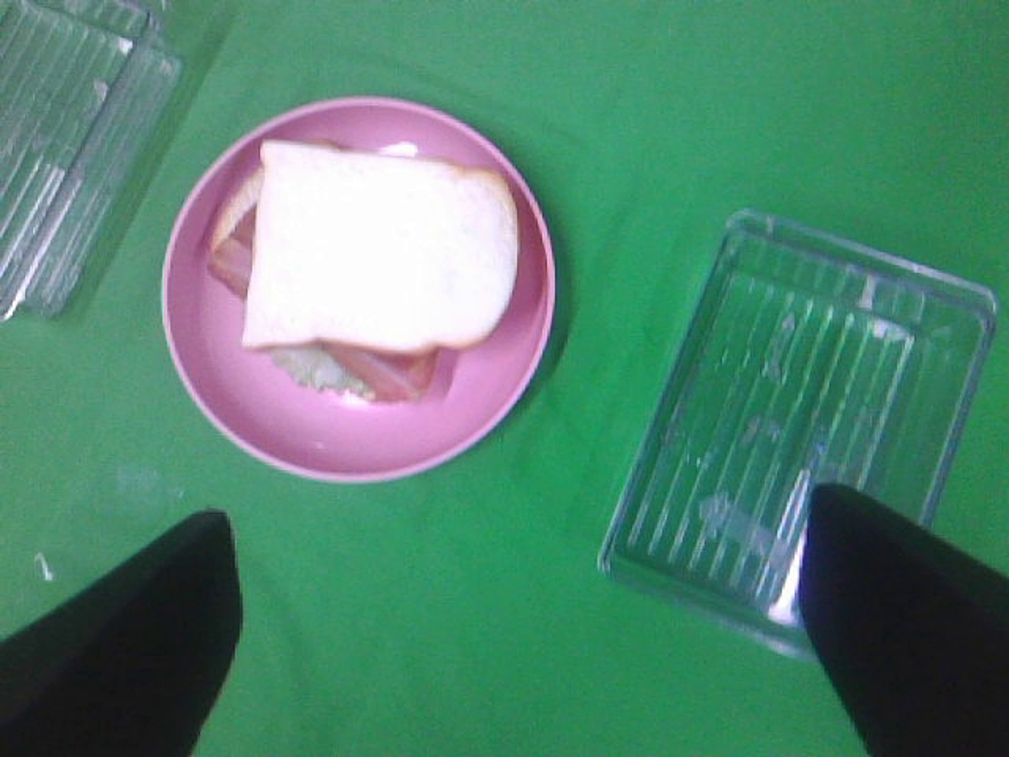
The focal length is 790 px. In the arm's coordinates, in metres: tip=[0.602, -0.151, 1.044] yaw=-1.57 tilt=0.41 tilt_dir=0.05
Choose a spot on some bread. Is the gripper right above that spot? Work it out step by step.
Bread: pixel (387, 253)
Going straight down, the gripper lands at: (502, 432)
Offset right in the picture ≈ -0.057 m
Offset up in the picture ≈ 0.089 m
Picture right, in the arm's axes = (cos(yaw), sin(yaw)) = (cos(-1.57), sin(-1.57)) = (0.001, -1.000)
Picture up, in the arm's axes = (-sin(yaw), cos(yaw)) = (1.000, 0.001)
Move = offset right · picture right + offset up · picture up = -0.057 · (0.001, -1.000) + 0.089 · (1.000, 0.001) = (0.089, 0.057) m
New position = tip + move = (0.602, -0.151) + (0.089, 0.057) = (0.691, -0.094) m
Distance to move = √(0.089² + 0.057²) = 0.106 m
Lined up (within 0.02 m)? 0.106 ≥ 0.02, so no
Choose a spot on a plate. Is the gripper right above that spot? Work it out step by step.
Plate: pixel (312, 434)
Going straight down, the gripper lands at: (502, 432)
Offset right in the picture ≈ -0.101 m
Offset up in the picture ≈ -0.001 m
Picture right, in the arm's axes = (cos(yaw), sin(yaw)) = (cos(-1.57), sin(-1.57)) = (0.001, -1.000)
Picture up, in the arm's axes = (-sin(yaw), cos(yaw)) = (1.000, 0.001)
Move = offset right · picture right + offset up · picture up = -0.101 · (0.001, -1.000) + (-0.001) · (1.000, 0.001) = (-0.001, 0.101) m
New position = tip + move = (0.602, -0.151) + (-0.001, 0.101) = (0.601, -0.050) m
Distance to move = √((-0.001)² + 0.101²) = 0.101 m
Lined up (within 0.02 m)? 0.101 ≥ 0.02, so no
